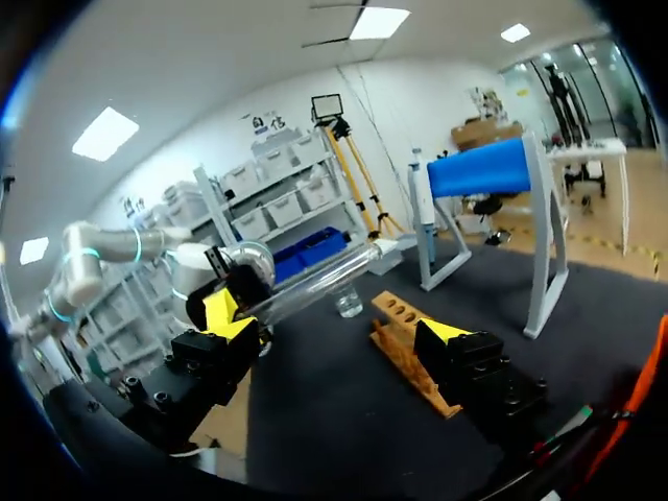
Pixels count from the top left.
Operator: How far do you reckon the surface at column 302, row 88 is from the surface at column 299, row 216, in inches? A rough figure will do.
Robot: 69 in
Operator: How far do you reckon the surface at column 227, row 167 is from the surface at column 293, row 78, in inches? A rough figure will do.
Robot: 55 in
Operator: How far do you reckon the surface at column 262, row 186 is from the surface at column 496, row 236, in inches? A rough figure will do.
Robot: 89 in
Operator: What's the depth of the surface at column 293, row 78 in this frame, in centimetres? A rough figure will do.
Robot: Close to 217 cm.
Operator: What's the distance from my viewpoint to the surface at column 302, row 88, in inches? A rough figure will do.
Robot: I'd estimate 87 in.
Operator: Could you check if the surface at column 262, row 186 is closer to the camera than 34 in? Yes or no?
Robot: No
